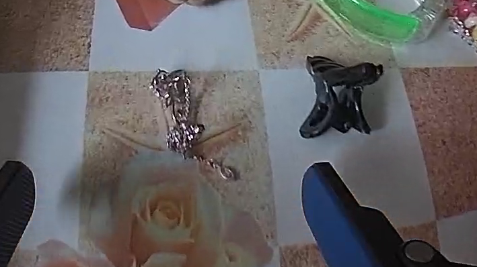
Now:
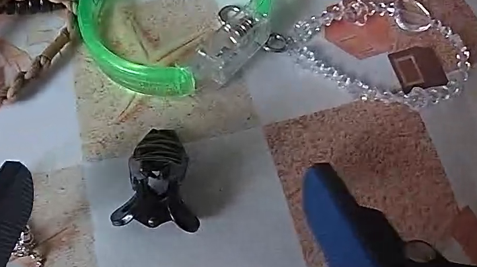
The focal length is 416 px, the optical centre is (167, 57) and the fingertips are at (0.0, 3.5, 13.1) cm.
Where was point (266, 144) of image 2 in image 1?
[402, 82]
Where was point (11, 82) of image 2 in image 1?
out of view
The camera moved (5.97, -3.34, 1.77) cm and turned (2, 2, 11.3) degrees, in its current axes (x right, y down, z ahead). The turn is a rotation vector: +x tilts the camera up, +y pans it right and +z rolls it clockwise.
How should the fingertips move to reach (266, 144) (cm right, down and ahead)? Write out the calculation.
In image 1: (402, 82)
Lens distortion: too large to triangulate
Depth ~ 14.0 cm
Right of the camera ~ 3.4 cm
Down from the camera ~ 3.1 cm
Offset = (right, down, depth) - fingertips = (3.4, 3.1, 14.0) - (0.0, 3.5, 13.1) = (3.4, -0.4, 0.9) cm
Would the fingertips close on that exact spot? maybe
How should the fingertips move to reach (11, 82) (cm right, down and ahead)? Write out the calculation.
In image 1: out of view, so can't triangulate
Depth ~ 15.0 cm
Right of the camera ~ -5.9 cm
Down from the camera ~ 1.0 cm
Offset = (right, down, depth) - fingertips = (-5.9, 1.0, 15.0) - (0.0, 3.5, 13.1) = (-5.9, -2.5, 1.9) cm
Would the fingertips close on that exact spot? no
